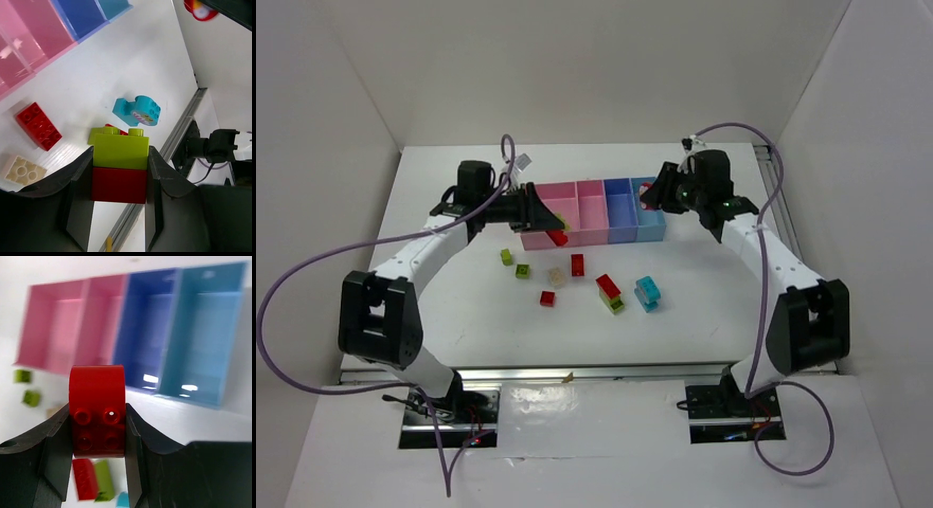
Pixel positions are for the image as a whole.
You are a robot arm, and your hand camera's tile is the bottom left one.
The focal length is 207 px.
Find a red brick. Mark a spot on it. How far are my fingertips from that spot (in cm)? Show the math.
Where the fingertips would meet: at (99, 406), depth ≈ 14.9 cm
Red brick: at (97, 392), depth ≈ 11.6 cm
Ahead = object depth - fingertip depth = 11.6 - 14.9 = -3.3 cm
Right of the fingertips ≈ 0.0 cm
Down from the fingertips ≈ -1.3 cm
Straight-line distance = sqrt(ahead^2 + right^2 + down^2) = sqrt((-3.3)^2 + 0.0^2 + (-1.3)^2) = 3.5 cm
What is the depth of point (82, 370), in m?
0.124
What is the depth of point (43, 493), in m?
0.073
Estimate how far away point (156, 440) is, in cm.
8.1
